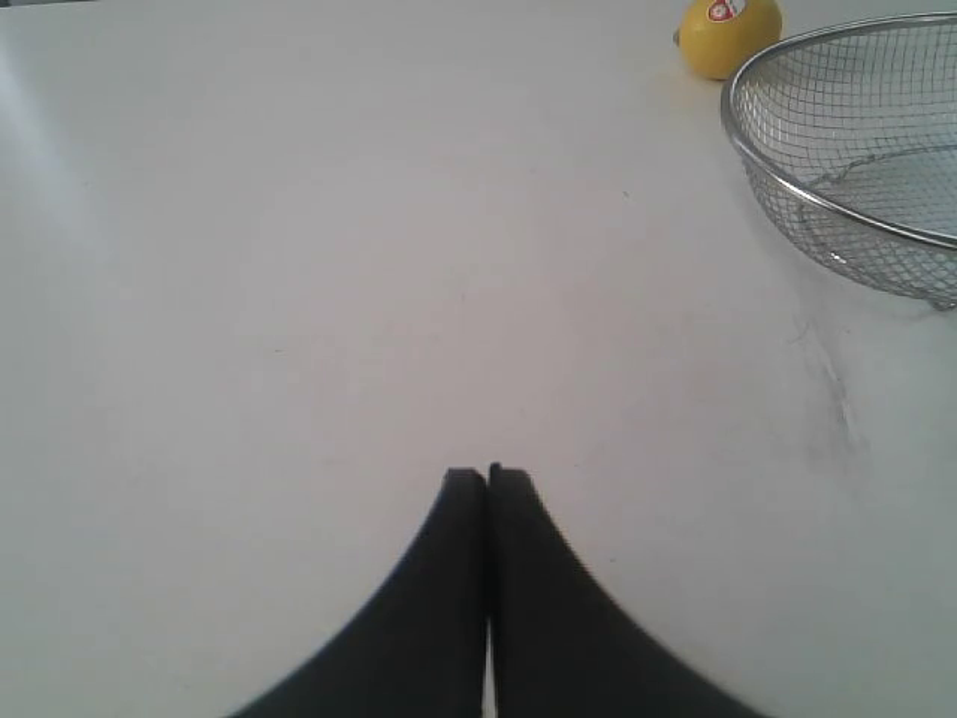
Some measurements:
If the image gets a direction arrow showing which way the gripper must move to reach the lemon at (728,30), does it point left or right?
right
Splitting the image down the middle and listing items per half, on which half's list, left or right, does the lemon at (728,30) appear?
right
